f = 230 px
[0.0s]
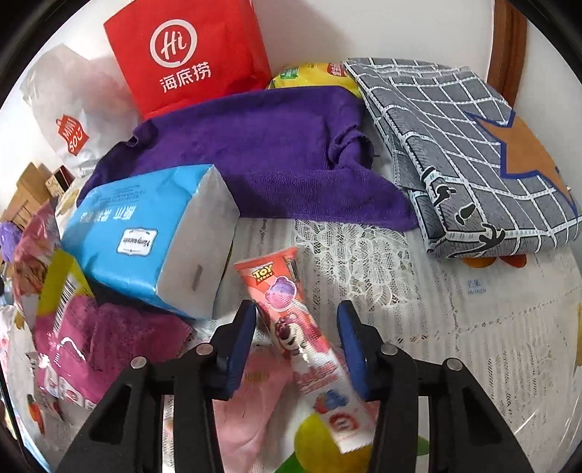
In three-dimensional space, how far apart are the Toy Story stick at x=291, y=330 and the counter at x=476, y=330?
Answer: 4.5 inches
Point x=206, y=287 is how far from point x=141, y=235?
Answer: 1.9 inches
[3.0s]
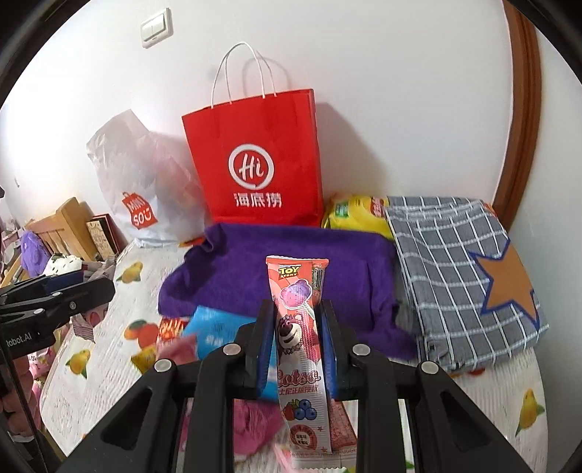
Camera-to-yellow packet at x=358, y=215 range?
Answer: 16.4 inches
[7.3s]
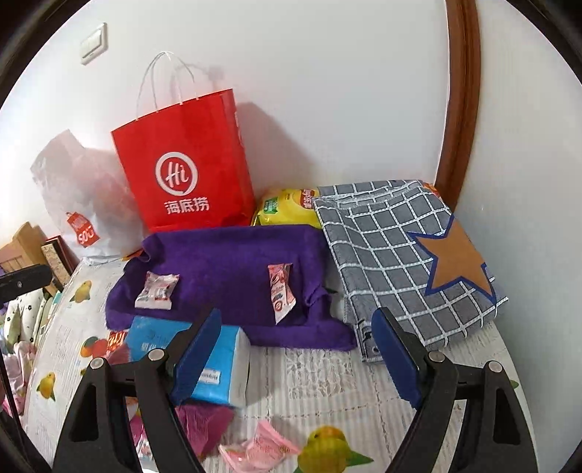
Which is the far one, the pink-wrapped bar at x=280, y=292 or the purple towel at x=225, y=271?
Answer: The purple towel
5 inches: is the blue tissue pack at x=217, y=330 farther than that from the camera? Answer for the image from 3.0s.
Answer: Yes
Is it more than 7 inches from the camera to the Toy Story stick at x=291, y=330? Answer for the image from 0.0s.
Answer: No
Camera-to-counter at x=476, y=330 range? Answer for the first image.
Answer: 3.8 inches
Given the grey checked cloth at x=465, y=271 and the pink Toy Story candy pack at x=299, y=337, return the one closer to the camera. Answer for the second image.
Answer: The pink Toy Story candy pack
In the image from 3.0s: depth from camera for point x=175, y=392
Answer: 2.1 inches
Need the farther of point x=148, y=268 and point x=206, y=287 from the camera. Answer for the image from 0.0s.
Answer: Point x=206, y=287
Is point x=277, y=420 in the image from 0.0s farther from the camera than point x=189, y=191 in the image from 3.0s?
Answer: No
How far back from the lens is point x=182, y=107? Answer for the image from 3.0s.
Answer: 16.2 inches
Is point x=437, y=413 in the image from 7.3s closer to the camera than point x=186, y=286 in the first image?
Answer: Yes
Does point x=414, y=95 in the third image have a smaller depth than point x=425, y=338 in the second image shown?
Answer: No
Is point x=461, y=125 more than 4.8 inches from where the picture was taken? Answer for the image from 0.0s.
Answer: Yes
